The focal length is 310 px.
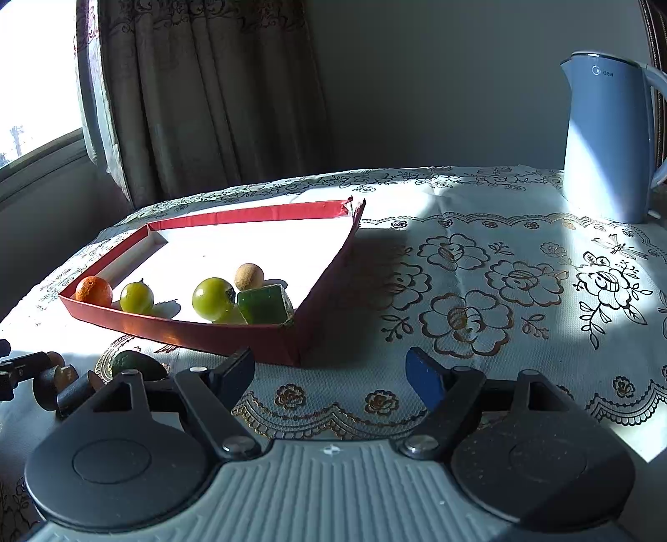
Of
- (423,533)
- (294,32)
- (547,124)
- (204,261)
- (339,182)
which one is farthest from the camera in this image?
(294,32)

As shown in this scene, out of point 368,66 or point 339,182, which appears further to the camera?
point 368,66

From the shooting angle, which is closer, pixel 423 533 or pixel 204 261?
pixel 423 533

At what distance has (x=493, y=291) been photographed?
0.217m

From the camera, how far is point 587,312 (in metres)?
0.175

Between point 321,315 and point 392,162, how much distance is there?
1.098m

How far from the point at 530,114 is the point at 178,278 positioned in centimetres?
118.7

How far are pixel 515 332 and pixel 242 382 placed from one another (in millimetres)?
170

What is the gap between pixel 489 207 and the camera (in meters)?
0.352

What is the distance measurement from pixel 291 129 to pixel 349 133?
0.245 m

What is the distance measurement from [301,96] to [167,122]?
0.616 m

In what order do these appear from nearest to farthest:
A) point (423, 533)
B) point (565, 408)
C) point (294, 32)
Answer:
1. point (423, 533)
2. point (565, 408)
3. point (294, 32)

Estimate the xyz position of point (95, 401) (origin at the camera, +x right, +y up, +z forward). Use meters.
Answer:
(-0.064, -0.034, 0.062)

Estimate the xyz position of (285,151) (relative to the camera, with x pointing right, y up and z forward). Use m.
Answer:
(-0.171, 0.480, 1.118)

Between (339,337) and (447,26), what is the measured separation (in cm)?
119.0

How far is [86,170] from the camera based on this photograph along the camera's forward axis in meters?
0.682

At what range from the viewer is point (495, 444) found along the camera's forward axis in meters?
0.051

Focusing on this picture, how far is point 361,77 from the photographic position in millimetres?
1040

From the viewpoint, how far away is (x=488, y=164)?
3.313ft

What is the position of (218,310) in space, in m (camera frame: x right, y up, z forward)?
(-0.084, -0.025, 0.225)

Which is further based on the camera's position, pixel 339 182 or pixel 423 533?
pixel 339 182

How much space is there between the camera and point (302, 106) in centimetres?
111.6

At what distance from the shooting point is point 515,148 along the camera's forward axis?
93.3 cm
